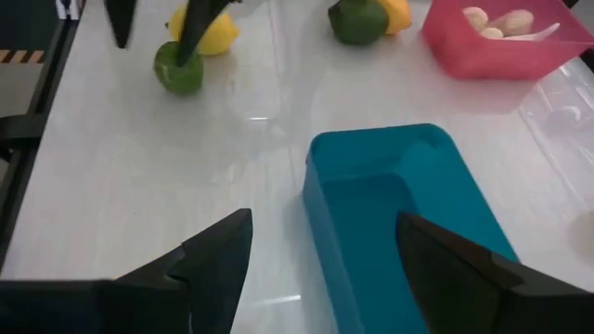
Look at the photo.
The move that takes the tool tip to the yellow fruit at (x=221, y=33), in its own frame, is 0.093 m left, 0.078 m up and 0.251 m forward.
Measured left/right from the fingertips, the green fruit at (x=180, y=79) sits 0.123 m left.
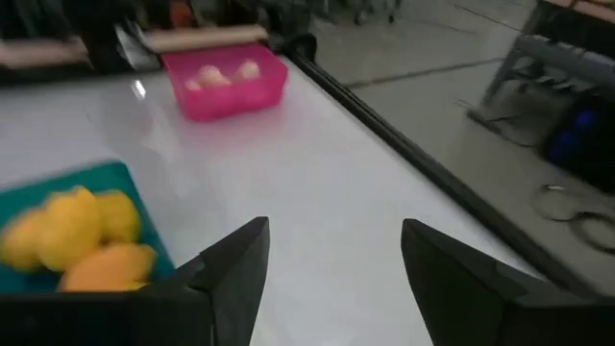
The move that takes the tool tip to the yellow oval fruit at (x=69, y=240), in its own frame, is 0.216 m left, 0.089 m down and 0.130 m forward.
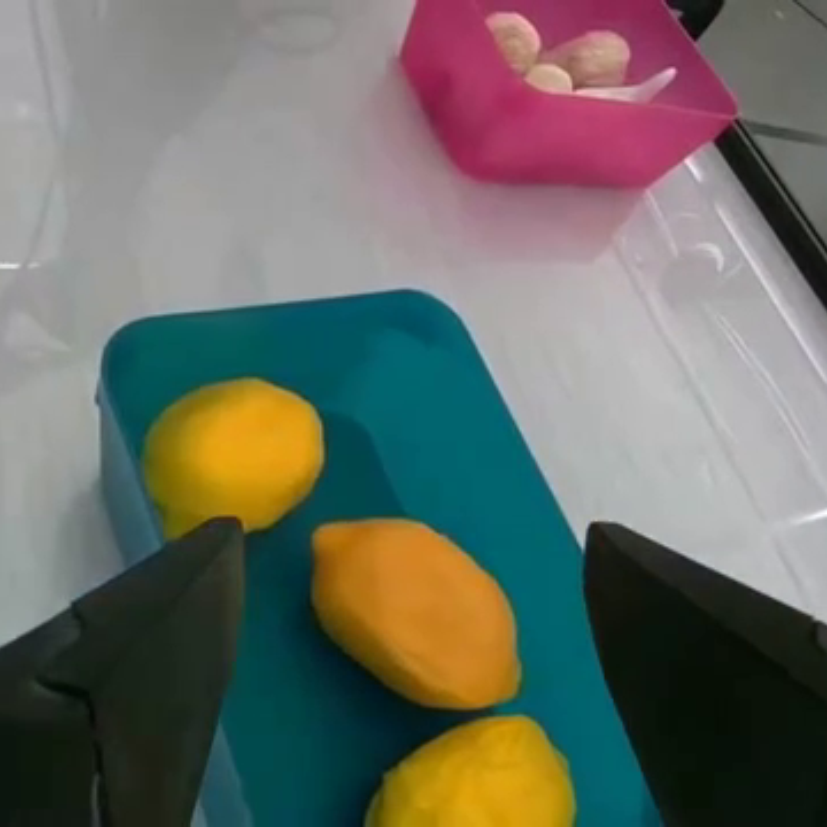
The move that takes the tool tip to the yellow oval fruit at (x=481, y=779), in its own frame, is 0.025 m right, 0.111 m down and 0.062 m forward.
